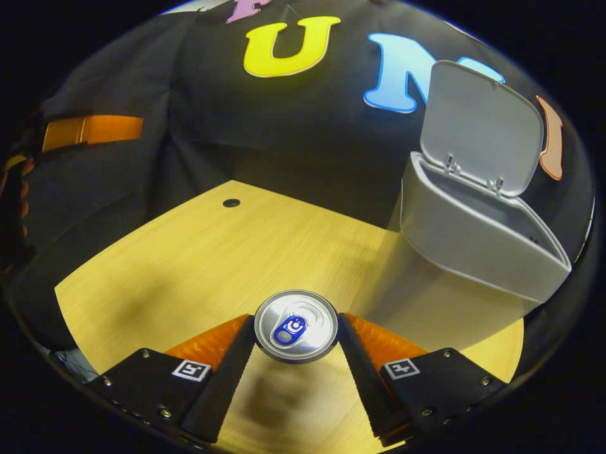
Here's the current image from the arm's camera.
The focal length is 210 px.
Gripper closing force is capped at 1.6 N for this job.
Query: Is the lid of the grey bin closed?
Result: No, it's open.
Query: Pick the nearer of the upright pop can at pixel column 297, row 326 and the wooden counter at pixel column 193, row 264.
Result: the upright pop can
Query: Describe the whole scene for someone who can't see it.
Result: A two-fingered gripper with black and orange parts is positioned around a silver-topped drink can with a blue tab. A grey bin stands to the right on a light wood-look surface. Behind it hangs a dark backdrop decorated with large colourful letters.
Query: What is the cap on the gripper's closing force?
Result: 1.6 N
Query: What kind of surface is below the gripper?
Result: It is a light, wood-look tabletop.
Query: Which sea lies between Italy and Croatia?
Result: The Adriatic Sea lies between Italy and Croatia.
